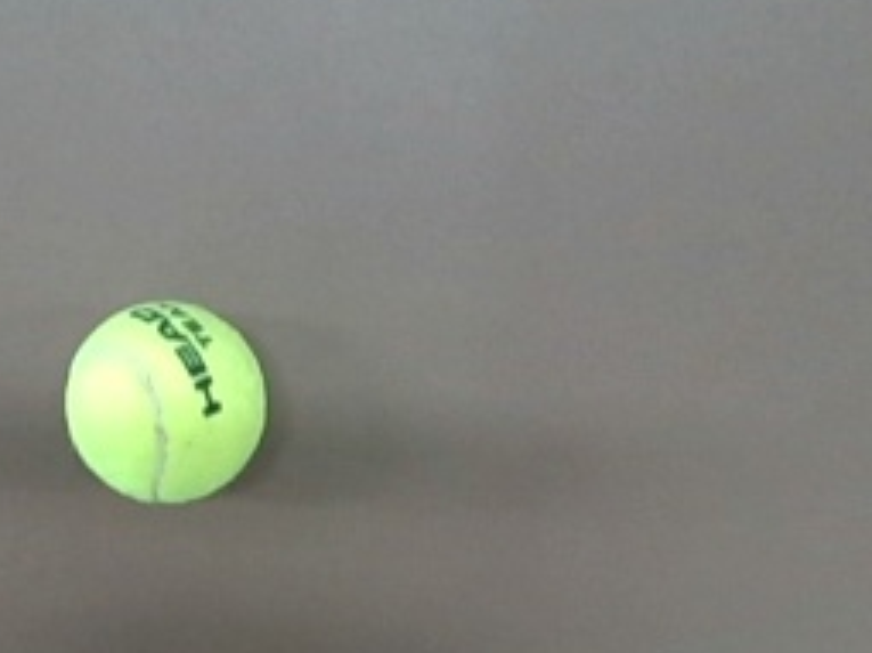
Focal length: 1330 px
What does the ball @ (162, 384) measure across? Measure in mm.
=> 64 millimetres, roughly.
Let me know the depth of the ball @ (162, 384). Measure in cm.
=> Roughly 41.6 centimetres from the viewpoint.
